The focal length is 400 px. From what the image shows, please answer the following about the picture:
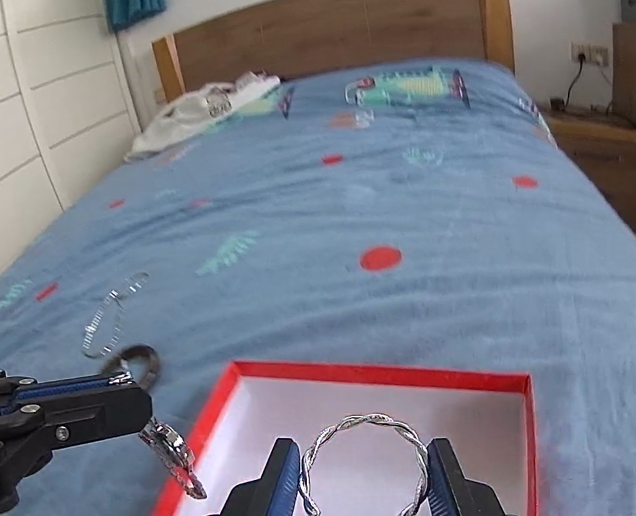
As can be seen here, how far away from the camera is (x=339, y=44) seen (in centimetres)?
153.3

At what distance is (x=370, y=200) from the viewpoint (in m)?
0.573

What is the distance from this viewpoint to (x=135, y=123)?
1.993 m

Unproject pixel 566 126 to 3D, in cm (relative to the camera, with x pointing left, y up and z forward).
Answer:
(-81.6, 50.2, 115.5)

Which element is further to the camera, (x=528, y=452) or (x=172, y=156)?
(x=172, y=156)

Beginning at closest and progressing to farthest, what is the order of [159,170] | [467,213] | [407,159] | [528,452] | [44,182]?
[528,452] → [467,213] → [407,159] → [159,170] → [44,182]

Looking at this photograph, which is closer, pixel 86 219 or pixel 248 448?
pixel 248 448

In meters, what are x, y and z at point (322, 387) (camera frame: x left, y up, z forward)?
(-0.003, -0.088, 0.264)

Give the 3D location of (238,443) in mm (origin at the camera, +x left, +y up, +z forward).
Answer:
(59, -128, 261)

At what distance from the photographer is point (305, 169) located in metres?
0.749

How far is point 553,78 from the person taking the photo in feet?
4.546

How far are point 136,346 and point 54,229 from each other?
0.817 metres

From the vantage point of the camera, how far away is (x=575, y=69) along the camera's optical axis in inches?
52.49

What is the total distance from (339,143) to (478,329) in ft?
2.117

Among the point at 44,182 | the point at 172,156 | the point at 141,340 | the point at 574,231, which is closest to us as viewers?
the point at 141,340

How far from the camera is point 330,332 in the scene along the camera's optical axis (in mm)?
338

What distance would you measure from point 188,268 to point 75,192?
1.460 metres

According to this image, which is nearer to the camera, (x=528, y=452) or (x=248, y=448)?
(x=528, y=452)

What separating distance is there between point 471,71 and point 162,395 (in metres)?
1.283

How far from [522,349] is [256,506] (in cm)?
25.6

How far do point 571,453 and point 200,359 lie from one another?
305mm

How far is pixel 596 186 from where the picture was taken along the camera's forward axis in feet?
3.980

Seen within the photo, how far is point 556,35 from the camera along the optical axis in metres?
1.284
